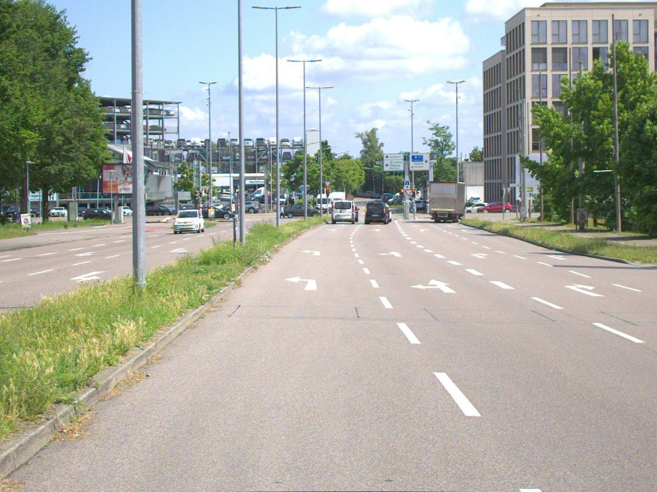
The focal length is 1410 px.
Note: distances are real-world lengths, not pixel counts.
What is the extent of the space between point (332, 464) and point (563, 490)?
4.69ft

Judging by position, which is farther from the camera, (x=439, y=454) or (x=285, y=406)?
(x=285, y=406)

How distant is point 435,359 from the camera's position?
14.8m

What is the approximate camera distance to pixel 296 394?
38.5ft

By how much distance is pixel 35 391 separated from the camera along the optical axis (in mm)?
9377

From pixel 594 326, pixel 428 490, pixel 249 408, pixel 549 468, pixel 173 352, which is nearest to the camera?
pixel 428 490

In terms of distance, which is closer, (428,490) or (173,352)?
(428,490)

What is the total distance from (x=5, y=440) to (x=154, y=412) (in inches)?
89.1

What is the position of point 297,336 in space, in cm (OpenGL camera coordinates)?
(-38, -111, -1737)

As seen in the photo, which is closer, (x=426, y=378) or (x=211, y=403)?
(x=211, y=403)

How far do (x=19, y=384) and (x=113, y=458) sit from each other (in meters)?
1.11

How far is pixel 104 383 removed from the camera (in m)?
11.3

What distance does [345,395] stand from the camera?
11754 mm

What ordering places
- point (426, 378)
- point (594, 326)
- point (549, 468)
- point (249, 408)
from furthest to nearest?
point (594, 326)
point (426, 378)
point (249, 408)
point (549, 468)

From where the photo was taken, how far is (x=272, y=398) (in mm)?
11396

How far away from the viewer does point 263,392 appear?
38.7 ft

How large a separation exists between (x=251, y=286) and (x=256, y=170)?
19963 millimetres

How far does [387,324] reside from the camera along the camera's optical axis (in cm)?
1938

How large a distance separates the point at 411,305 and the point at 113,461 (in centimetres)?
1544

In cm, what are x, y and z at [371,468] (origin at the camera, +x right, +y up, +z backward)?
(25, -130, -826)

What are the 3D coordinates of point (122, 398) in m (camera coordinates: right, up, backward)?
(-1.63, -1.20, -11.18)

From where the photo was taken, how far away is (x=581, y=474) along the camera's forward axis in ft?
27.2

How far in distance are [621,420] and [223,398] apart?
3.16m
